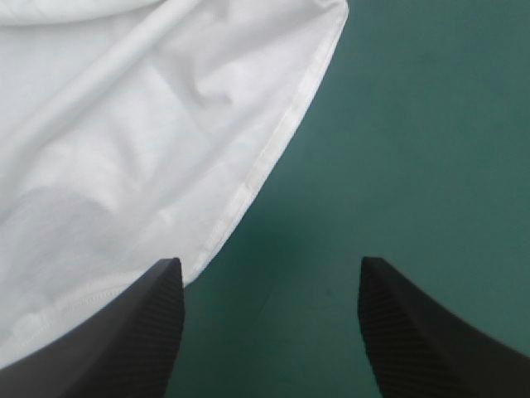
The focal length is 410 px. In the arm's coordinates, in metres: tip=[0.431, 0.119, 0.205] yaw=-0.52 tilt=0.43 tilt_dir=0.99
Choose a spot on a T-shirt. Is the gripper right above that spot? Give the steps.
T-shirt: at (125, 166)
Spot straight below the gripper: (259, 248)
Error right in the picture ≈ -0.076 m
Error up in the picture ≈ 0.045 m
Picture right, in the arm's axes = (cos(yaw), sin(yaw)) = (cos(-0.52), sin(-0.52)) = (0.868, -0.497)
Picture up, in the arm's axes = (-sin(yaw), cos(yaw)) = (0.497, 0.868)
Move = error right * picture right + error up * picture up = -0.076 * (0.868, -0.497) + 0.045 * (0.497, 0.868) = (-0.044, 0.077) m
Goal = tip + move = (0.431, 0.119) + (-0.044, 0.077) = (0.387, 0.196) m
Distance to move = sqrt((-0.044)^2 + 0.077^2) = 0.089 m
Lined up (within 0.02 m)? 0.089 >= 0.02, so no
